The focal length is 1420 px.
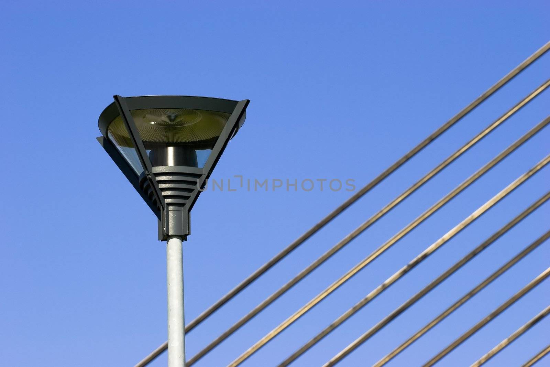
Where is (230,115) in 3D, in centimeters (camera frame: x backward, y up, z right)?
(-639, 31, -20)

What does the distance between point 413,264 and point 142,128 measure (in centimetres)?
139

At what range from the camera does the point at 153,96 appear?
20.2ft

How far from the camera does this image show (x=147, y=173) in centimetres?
629

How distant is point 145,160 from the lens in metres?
6.31

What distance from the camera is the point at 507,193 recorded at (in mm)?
6488

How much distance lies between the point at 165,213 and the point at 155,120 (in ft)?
1.37

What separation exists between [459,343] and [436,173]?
909 mm

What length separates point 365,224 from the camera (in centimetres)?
700

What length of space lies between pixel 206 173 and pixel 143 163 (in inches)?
12.3

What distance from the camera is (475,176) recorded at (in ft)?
22.1

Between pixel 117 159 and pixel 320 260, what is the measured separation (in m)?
1.13

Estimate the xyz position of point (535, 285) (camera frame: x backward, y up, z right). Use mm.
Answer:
(-6375, -458, 1165)

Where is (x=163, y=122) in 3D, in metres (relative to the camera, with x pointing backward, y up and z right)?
(-6.28, 0.27, -0.49)

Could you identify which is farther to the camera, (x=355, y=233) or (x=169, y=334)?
(x=355, y=233)

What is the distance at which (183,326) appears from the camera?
5.91 metres

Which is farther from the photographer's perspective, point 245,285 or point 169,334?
point 245,285

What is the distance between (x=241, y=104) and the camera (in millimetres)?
6387

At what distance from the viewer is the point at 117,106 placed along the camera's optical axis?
6.16 meters

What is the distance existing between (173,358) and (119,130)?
1189 mm
